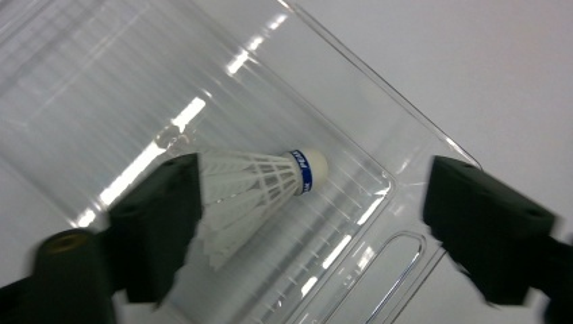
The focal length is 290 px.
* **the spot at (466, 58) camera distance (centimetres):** 20.7
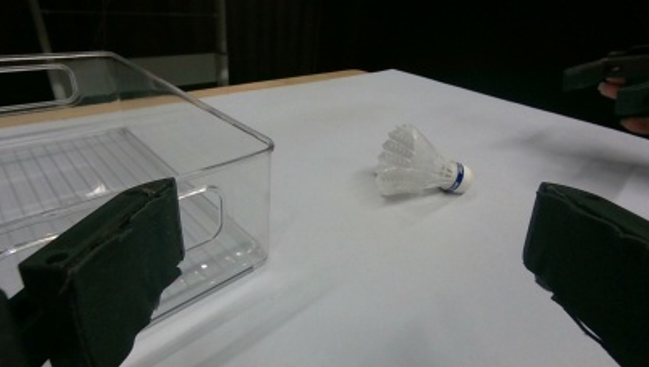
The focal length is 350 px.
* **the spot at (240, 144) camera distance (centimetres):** 20.2
